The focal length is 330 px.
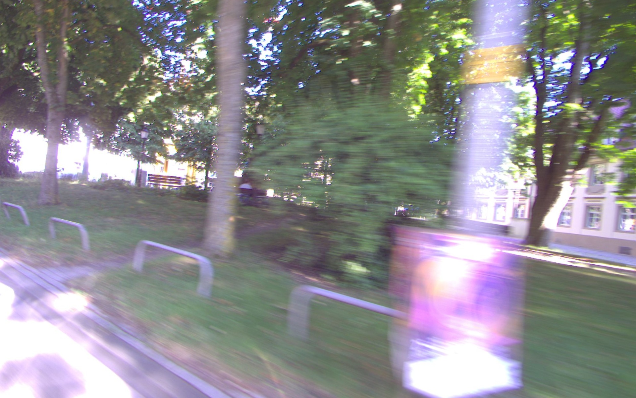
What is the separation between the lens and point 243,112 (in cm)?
554

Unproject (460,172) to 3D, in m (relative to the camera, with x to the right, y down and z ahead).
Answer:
(2.14, -0.52, 4.96)

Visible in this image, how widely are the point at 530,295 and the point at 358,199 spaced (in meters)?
3.12

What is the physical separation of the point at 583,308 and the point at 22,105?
23.2 meters

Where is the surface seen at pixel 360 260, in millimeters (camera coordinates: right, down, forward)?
(630, 768, 4971)

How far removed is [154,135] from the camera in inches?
1240

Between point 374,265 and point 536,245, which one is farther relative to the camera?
point 536,245

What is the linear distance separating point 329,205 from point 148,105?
13.3m

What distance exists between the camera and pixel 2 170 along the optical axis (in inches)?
793

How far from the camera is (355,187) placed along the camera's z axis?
165 inches

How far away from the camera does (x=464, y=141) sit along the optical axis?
4.92m

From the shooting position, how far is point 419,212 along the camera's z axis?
429 centimetres

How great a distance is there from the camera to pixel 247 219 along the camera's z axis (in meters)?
10.5

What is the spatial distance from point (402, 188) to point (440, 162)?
4.72 ft

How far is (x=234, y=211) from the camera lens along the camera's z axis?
556 centimetres

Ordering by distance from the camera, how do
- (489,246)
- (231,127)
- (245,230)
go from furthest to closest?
1. (245,230)
2. (231,127)
3. (489,246)

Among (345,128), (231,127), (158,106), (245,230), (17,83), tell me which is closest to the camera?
(345,128)

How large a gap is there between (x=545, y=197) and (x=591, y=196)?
16776 millimetres

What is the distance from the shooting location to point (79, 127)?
19.3 m

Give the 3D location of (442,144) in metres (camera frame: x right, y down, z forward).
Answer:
(1.82, -0.91, 4.83)

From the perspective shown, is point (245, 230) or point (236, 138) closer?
point (236, 138)

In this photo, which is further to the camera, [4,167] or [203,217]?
[4,167]

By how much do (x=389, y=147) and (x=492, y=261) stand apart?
3.07 m
